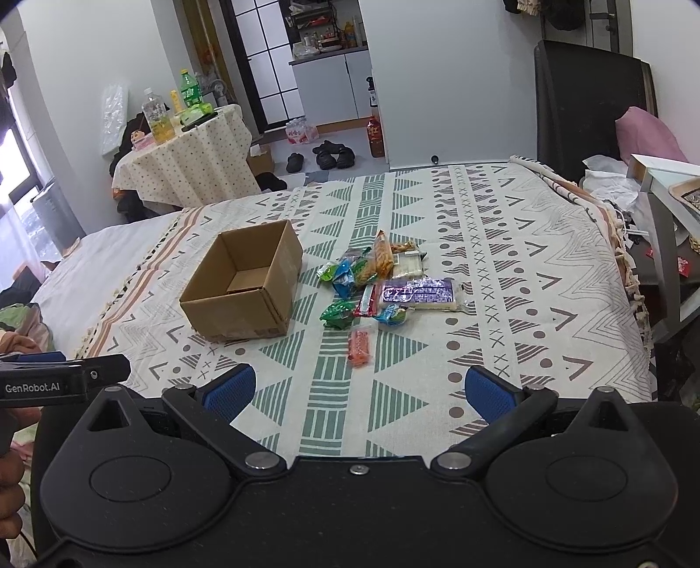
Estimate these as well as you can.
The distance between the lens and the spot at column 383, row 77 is 4.7 ft.
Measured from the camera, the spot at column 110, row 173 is 4.5 ft away.
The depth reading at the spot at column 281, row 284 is 1.6 ft.
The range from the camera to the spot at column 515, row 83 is 4.2 ft.
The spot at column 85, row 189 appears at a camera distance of 4.3 ft.
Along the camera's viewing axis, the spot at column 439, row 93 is 4.7 ft out.
